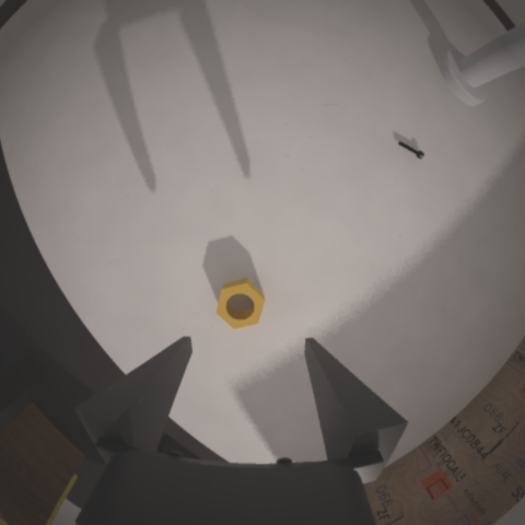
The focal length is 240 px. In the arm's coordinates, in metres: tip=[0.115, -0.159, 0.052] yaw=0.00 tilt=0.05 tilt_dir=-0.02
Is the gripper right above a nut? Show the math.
Nut: pixel (235, 315)
Spot straight below the gripper: (247, 321)
Error right in the image ~ -0.012 m
Error up in the image ~ 0.002 m
Image right, in the arm's axes = (cos(yaw), sin(yaw)) = (cos(0.00), sin(0.00)) = (1.000, 0.000)
Image up, in the arm's axes = (-sin(yaw), cos(yaw)) = (0.000, 1.000)
Move = error right * image right + error up * image up = -0.012 * (1.000, 0.000) + 0.002 * (0.000, 1.000) = (-0.012, 0.002) m
Target = tip + move = (0.115, -0.159) + (-0.012, 0.002) = (0.103, -0.157) m
Length of the move = sqrt((-0.012)**2 + 0.002**2) = 0.012 m
Lined up (within 0.02 m)? 0.012 < 0.02, so yes
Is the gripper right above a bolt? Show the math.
Bolt: pixel (412, 150)
Spot straight below the gripper: (247, 321)
Error right in the image ~ 0.174 m
Error up in the image ~ 0.168 m
Image right, in the arm's axes = (cos(yaw), sin(yaw)) = (cos(0.00), sin(0.00)) = (1.000, 0.000)
Image up, in the arm's axes = (-sin(yaw), cos(yaw)) = (0.000, 1.000)
Move = error right * image right + error up * image up = 0.174 * (1.000, 0.000) + 0.168 * (0.000, 1.000) = (0.174, 0.168) m
Target = tip + move = (0.115, -0.159) + (0.174, 0.168) = (0.289, 0.009) m
Length of the move = sqrt(0.174**2 + 0.168**2) = 0.242 m
Lined up (within 0.02 m)? 0.242 >= 0.02, so no
